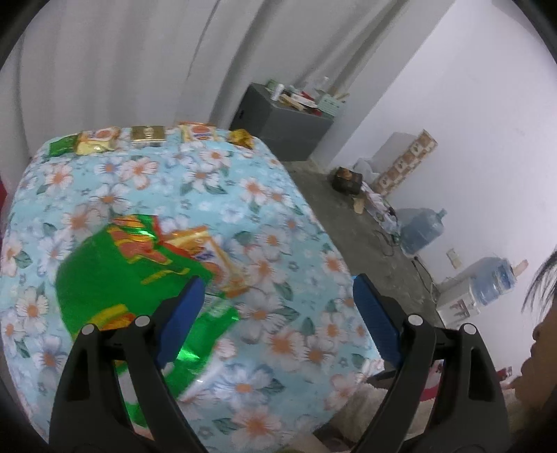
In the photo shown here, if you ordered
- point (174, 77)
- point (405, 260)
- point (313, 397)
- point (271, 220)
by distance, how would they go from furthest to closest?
point (405, 260) > point (174, 77) > point (271, 220) > point (313, 397)

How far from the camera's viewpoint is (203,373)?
0.178 m

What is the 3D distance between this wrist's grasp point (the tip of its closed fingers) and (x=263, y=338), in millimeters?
152

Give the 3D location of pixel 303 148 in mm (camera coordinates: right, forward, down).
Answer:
(168, 1441, -516)

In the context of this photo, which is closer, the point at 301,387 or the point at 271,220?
the point at 301,387

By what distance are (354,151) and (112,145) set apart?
166.7cm

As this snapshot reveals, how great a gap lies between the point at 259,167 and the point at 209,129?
0.158 m

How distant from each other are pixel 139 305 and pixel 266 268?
193 mm

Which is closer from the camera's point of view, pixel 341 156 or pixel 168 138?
pixel 168 138

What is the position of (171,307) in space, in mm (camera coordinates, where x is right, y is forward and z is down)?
(-47, 80, 38)

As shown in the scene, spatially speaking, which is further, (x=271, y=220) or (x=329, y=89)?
(x=329, y=89)

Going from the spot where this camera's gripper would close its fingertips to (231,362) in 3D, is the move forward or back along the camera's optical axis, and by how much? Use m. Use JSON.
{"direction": "forward", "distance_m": 0.069}

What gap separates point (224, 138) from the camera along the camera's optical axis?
1.490ft

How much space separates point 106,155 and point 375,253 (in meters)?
1.465

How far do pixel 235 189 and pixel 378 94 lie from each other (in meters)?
1.352

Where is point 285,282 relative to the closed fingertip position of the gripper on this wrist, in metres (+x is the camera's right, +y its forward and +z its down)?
(0.009, 0.173, 0.054)

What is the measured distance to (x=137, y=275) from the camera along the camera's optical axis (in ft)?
0.519

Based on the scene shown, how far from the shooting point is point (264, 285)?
0.285 metres

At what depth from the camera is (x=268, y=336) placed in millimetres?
240

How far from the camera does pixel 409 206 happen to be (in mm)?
1634

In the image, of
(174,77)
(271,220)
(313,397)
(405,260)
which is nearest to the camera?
(313,397)

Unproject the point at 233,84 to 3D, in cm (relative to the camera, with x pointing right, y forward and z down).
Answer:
(-24.8, 95.6, -73.4)

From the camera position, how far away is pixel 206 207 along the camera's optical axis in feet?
1.055

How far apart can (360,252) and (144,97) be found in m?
1.471

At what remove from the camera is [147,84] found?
26.79 inches

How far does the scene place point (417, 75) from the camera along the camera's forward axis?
1033mm

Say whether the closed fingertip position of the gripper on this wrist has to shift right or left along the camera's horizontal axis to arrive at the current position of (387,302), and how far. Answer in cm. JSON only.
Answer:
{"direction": "right", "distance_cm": 5.0}
